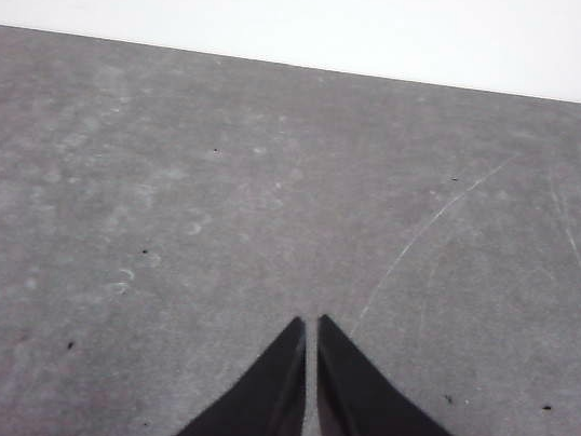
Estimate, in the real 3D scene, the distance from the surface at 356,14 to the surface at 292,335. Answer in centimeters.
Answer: Around 60.4 centimeters.
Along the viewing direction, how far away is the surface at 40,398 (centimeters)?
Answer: About 22.7 centimeters from the camera.
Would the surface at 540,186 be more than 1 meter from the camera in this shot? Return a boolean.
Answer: false
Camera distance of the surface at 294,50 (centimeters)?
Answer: Looks like 66.6 centimeters.
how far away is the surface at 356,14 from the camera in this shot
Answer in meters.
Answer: I'd say 0.632 meters.
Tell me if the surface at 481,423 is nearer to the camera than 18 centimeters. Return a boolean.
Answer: false
